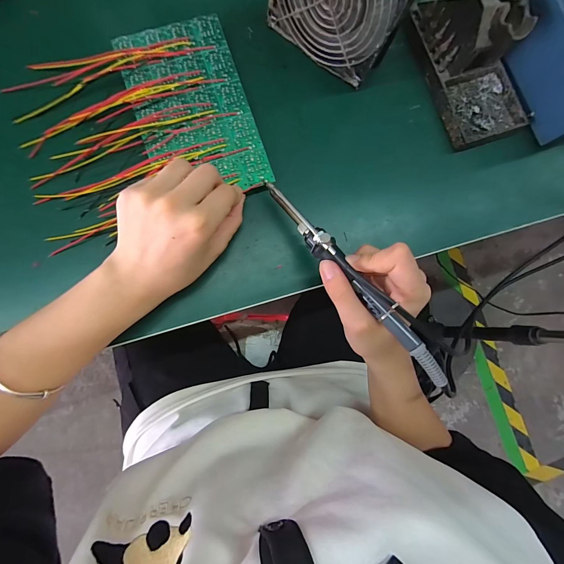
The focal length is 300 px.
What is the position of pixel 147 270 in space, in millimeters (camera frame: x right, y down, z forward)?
(-99, -9, 215)

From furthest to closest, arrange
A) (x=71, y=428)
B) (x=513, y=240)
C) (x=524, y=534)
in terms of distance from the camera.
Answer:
1. (x=513, y=240)
2. (x=71, y=428)
3. (x=524, y=534)

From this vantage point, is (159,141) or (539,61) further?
(539,61)

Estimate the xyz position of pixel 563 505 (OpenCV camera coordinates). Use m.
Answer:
(0.945, 0.751, 1.089)

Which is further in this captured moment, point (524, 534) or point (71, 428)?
point (71, 428)

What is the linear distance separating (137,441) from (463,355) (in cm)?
100.4

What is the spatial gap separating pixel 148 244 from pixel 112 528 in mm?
203

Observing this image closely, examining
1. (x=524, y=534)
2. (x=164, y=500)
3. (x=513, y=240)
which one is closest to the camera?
(x=524, y=534)

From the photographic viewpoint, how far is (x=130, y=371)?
449mm

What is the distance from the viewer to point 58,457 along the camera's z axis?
0.895m

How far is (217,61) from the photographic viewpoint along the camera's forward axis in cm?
27.5

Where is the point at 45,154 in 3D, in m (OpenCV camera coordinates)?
(-0.214, -0.116, 0.257)

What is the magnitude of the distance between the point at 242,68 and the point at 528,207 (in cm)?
32.1

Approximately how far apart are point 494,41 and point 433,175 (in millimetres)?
119

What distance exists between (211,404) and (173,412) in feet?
0.171

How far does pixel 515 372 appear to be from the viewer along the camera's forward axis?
1131 millimetres

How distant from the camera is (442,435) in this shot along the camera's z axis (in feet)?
1.089

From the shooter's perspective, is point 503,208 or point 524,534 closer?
point 524,534

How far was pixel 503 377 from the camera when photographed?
3.693 feet

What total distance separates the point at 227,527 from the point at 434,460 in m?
0.184

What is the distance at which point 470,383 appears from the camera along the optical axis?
107.5 cm

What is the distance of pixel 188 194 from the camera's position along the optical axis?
200mm

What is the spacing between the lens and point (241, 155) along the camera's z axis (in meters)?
0.272
